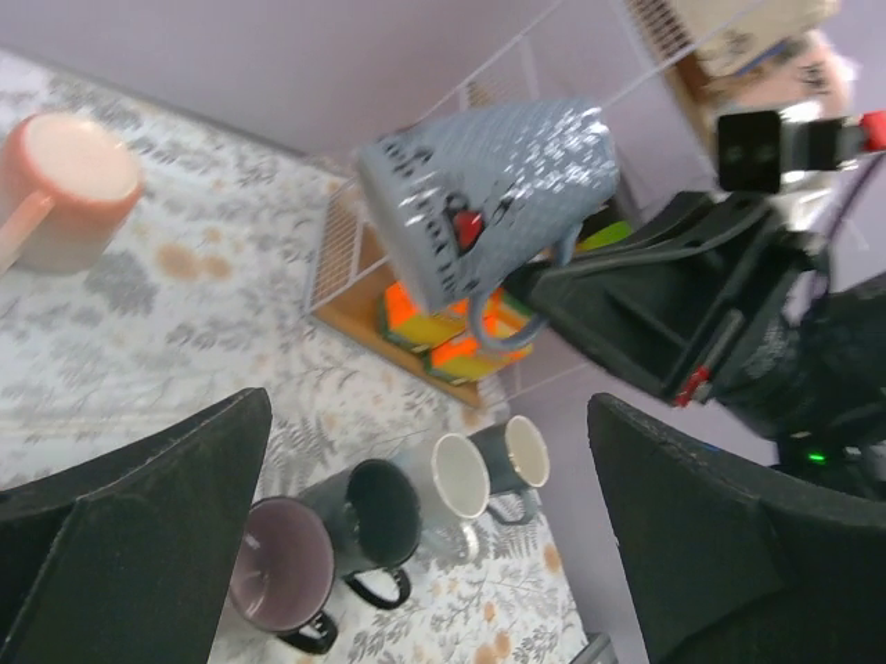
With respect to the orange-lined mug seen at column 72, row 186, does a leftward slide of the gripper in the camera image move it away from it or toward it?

Toward it

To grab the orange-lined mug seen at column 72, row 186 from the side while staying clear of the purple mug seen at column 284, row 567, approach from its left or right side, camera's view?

Left

